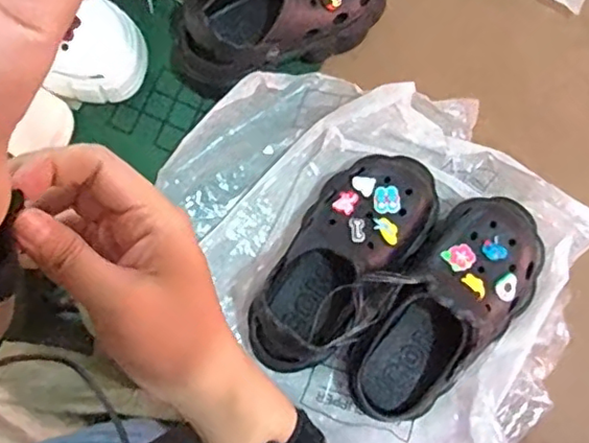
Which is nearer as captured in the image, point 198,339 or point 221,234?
point 198,339

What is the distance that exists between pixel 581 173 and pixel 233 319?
413 mm

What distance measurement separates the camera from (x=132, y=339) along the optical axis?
0.242m

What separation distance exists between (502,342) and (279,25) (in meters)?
0.382

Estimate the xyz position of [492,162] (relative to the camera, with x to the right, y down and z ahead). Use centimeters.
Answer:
(20.9, -6.2, 64.2)

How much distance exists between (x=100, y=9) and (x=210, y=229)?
24.5cm

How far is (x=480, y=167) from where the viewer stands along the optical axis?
2.109 ft

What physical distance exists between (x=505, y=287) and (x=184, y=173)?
34.7cm

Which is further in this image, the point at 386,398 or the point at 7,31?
the point at 386,398

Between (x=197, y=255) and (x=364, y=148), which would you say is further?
(x=364, y=148)

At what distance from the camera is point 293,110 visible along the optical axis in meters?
0.673

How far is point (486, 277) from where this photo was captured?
561 mm

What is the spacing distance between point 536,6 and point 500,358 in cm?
39.4

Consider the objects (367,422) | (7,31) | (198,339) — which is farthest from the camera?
(367,422)

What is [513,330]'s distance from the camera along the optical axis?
593mm

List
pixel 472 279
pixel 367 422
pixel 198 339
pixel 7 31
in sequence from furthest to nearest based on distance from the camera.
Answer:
1. pixel 367 422
2. pixel 472 279
3. pixel 198 339
4. pixel 7 31

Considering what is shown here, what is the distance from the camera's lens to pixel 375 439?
602mm

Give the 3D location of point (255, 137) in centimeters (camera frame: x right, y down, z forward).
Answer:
(-4.3, -9.2, 66.9)

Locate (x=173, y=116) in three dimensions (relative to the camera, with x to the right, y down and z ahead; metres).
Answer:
(-0.133, -0.116, 0.673)

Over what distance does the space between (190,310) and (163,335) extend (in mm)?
15

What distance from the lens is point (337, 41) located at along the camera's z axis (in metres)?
0.664

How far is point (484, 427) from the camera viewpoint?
57.2 centimetres

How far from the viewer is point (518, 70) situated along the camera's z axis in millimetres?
697
